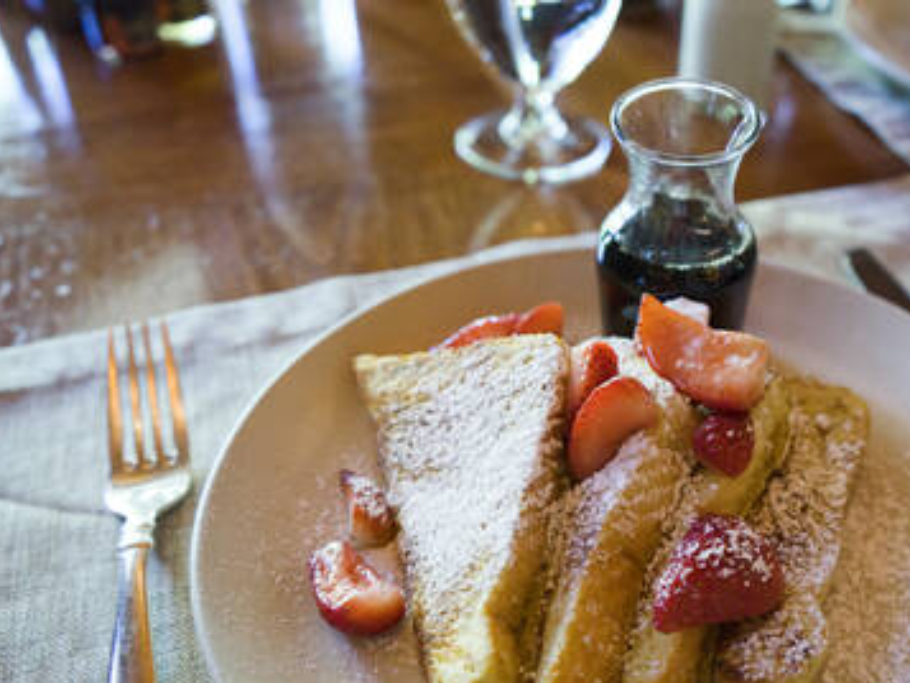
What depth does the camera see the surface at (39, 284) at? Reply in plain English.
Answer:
The surface at (39, 284) has a depth from the camera of 48.2 centimeters.
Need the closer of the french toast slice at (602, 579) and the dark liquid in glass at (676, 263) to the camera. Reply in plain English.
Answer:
Comparing the french toast slice at (602, 579) with the dark liquid in glass at (676, 263), the nearer to the camera is the french toast slice.
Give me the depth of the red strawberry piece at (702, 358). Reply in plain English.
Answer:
The image puts the red strawberry piece at (702, 358) at a depth of 35.6 centimeters.
